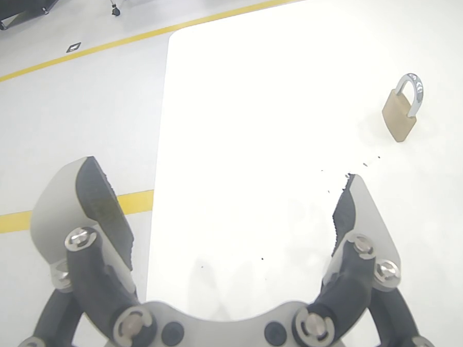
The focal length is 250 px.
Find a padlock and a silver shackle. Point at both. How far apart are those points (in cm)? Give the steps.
Padlock: at (398, 113), depth ~ 23.8 cm
Silver shackle: at (410, 77), depth ~ 21.6 cm
Offset across the image ~ 2.9 cm
Depth offset = 23.8 - 21.6 = 2.2 cm
Straight-line distance = sqrt(offset across the image**2 + depth offset**2) = sqrt(2.9**2 + 2.2**2) = 3.6 cm
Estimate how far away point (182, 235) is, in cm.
23.9
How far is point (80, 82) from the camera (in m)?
1.775
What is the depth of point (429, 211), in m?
0.206
